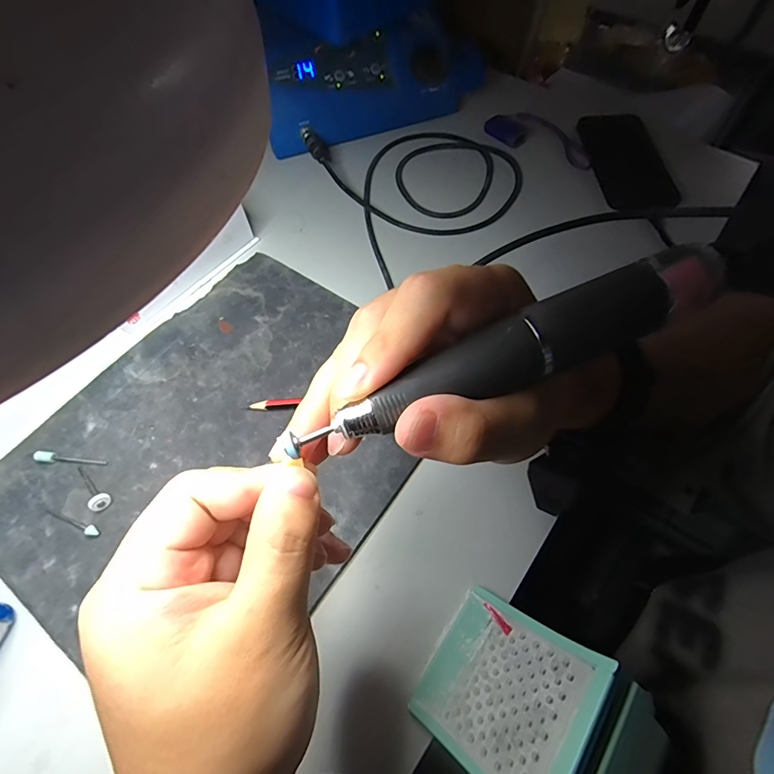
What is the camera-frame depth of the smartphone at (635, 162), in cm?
45.1
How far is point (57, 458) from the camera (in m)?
0.29
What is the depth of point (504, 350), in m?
0.14
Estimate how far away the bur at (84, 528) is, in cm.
27.5
